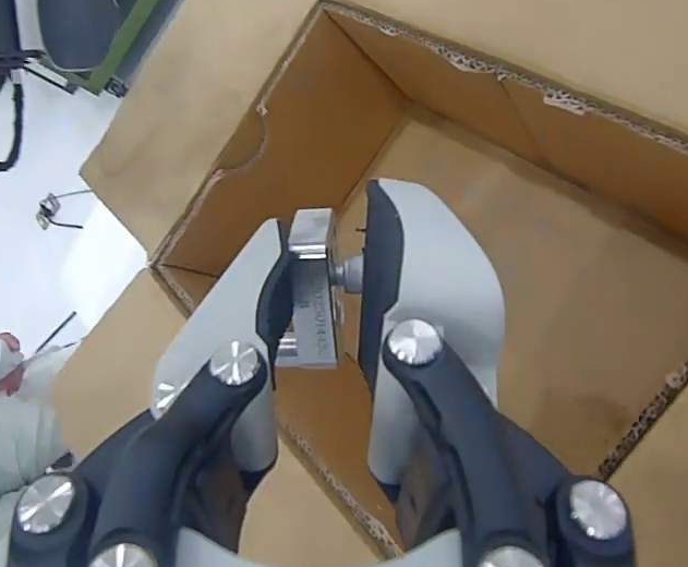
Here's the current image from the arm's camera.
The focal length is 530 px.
Relative to the camera, point <58, 226> is deeper than point <221, 298> by 1721 millimeters.
Of point <638, 234> and point <108, 477>, the shallower in depth is point <108, 477>.
From point <221, 298> to point <58, 226> it is 2004 millimeters.
From point <638, 234> to point <232, 151> it is 293 millimeters.
The range from the camera to point <232, 151> is 374 millimeters.
Relative to the camera, point <482, 140> sits at a depth of 422 millimeters.
Point <545, 438> lies at roughly 367 millimeters from the camera.
